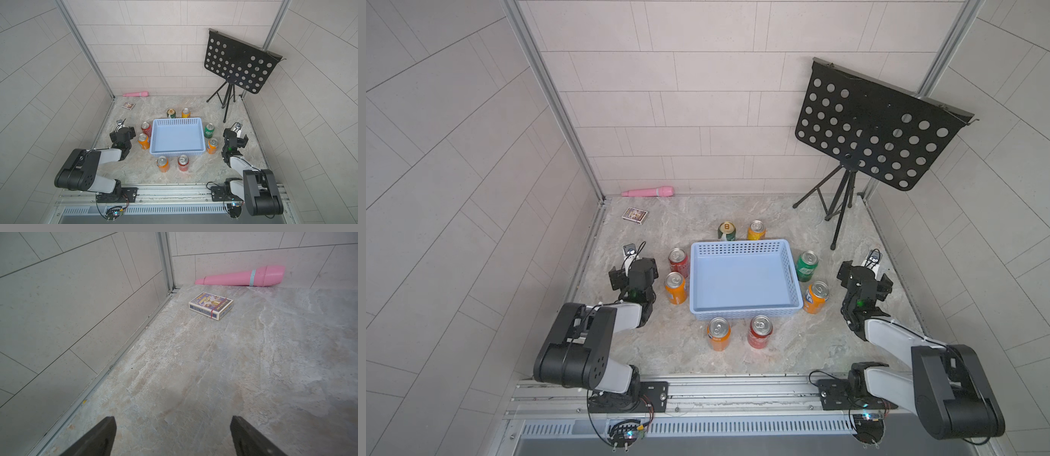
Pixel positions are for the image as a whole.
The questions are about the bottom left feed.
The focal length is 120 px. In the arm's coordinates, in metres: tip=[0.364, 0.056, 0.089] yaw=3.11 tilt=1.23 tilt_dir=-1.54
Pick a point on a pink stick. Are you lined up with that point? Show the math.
Pink stick: pixel (242, 277)
Spot straight below the gripper: (184, 440)
Offset right in the image: about 0.181 m
Offset up in the image: about 0.335 m
Image right, in the arm's axes = (cos(yaw), sin(yaw)) = (cos(3.11), sin(3.11)) = (-1.000, 0.032)
Image up, in the arm's axes = (-sin(yaw), cos(yaw)) = (-0.032, -1.000)
Move = offset right * image right + offset up * image up = 0.181 * (-1.000, 0.032) + 0.335 * (-0.032, -1.000) = (-0.192, -0.329) m
Goal = tip + move = (0.364, 0.056) + (-0.192, -0.329) = (0.172, -0.273) m
Distance to move = sqrt((-0.192)^2 + (-0.329)^2) = 0.381 m
Lined up (within 0.02 m)? 0.381 >= 0.02, so no
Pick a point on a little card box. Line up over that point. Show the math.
Little card box: pixel (211, 305)
Spot straight below the gripper: (184, 440)
Offset right in the image: about 0.080 m
Offset up in the image: about 0.237 m
Image right, in the arm's axes = (cos(yaw), sin(yaw)) = (cos(3.11), sin(3.11)) = (-1.000, 0.032)
Image up, in the arm's axes = (-sin(yaw), cos(yaw)) = (-0.032, -1.000)
Move = offset right * image right + offset up * image up = 0.080 * (-1.000, 0.032) + 0.237 * (-0.032, -1.000) = (-0.088, -0.234) m
Goal = tip + move = (0.364, 0.056) + (-0.088, -0.234) = (0.276, -0.178) m
Distance to move = sqrt((-0.088)^2 + (-0.234)^2) = 0.250 m
Lined up already (within 0.02 m)? 0.250 >= 0.02, so no
